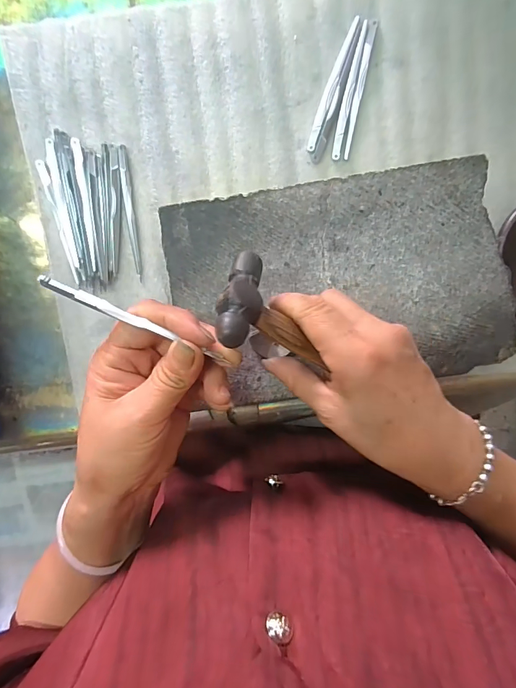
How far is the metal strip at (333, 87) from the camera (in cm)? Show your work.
Edge pixels: (356, 15), (309, 155)
Actual size ≈ 11.7 cm
Size in the image = √((356 − 309)² + (155 − 15)²) = 148 px
Focal length ≈ 380 px
Distance = focal length × actual size / size in the image = 380 × 11.7 / 148 = 30.0 cm
